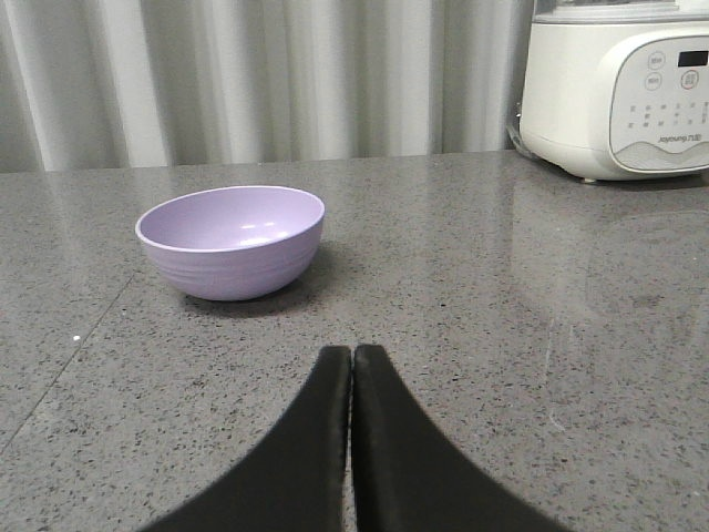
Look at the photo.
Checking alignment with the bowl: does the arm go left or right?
Left.
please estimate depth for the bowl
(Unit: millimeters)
455 mm.
